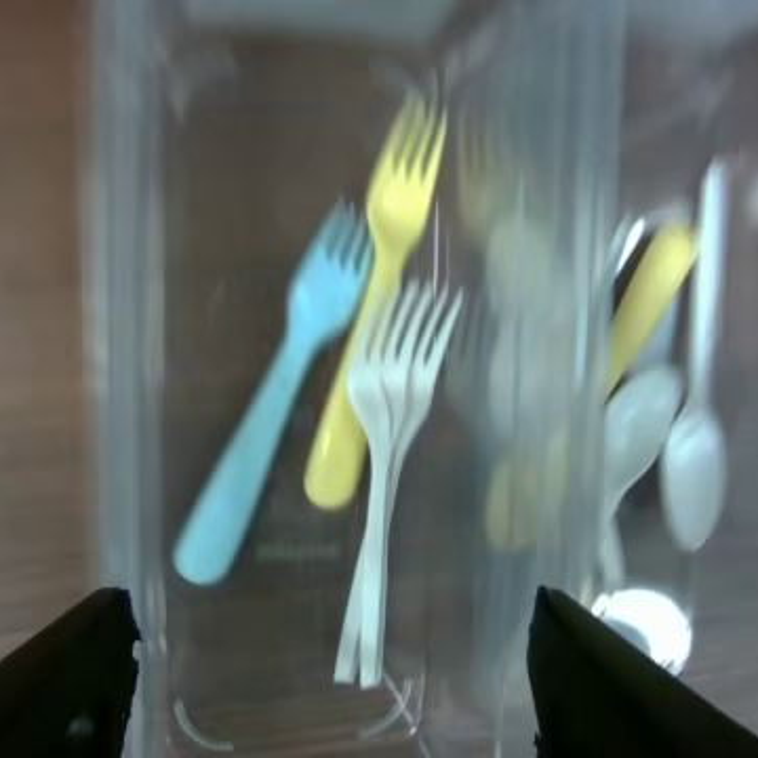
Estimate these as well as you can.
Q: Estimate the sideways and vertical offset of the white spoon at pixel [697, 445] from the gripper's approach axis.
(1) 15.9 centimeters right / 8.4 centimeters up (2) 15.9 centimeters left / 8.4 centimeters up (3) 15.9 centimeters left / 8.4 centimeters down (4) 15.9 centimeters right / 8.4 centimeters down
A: 4
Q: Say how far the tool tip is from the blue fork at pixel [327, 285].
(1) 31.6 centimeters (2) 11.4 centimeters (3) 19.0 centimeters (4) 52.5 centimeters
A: 3
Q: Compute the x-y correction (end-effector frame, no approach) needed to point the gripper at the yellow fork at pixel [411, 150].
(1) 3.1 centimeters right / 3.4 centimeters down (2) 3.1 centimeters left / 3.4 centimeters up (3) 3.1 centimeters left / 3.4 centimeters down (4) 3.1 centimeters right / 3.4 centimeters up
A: 4
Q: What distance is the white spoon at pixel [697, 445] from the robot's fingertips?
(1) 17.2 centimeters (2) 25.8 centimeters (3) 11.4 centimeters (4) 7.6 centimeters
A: 2
